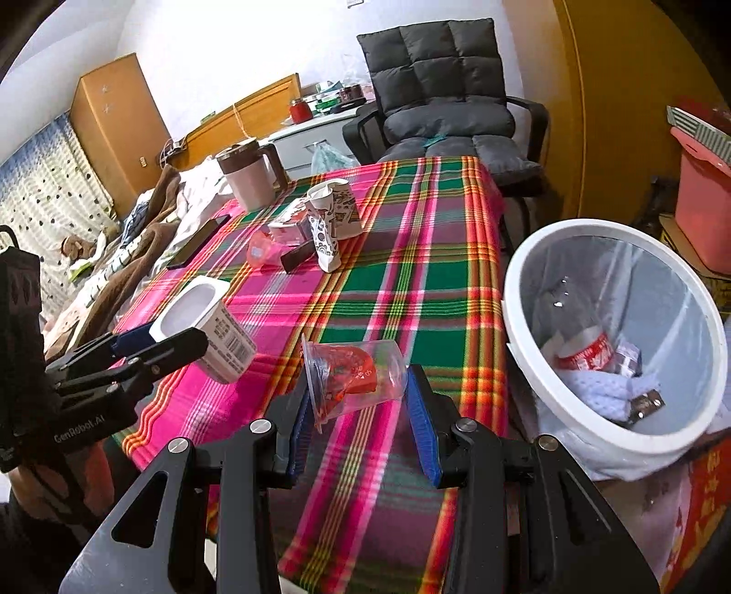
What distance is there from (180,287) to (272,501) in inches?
14.28

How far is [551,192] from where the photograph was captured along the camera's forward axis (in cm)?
58.3

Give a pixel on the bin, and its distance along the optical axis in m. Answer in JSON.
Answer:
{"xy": [516, 293], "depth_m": 0.187}

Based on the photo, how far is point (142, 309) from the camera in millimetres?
380

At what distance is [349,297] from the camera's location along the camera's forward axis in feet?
0.818

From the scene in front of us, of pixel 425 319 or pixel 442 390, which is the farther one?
pixel 425 319

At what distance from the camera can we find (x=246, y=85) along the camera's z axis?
118.5cm

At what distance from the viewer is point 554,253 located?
23.0 centimetres

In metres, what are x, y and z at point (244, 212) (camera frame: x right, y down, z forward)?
(-0.234, -0.185, 0.524)

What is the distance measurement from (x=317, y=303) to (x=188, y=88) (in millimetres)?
2179

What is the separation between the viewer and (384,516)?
11.9 centimetres

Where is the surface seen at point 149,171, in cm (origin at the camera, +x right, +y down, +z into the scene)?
(-167.2, -105.0, 160.1)

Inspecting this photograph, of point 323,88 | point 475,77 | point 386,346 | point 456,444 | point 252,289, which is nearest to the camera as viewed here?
point 456,444

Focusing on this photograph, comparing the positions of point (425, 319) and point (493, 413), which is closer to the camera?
point (493, 413)

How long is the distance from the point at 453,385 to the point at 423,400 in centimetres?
8.2

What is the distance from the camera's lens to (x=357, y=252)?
0.298 m

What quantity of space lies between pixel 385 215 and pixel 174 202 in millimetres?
1499

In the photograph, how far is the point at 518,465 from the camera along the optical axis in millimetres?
61
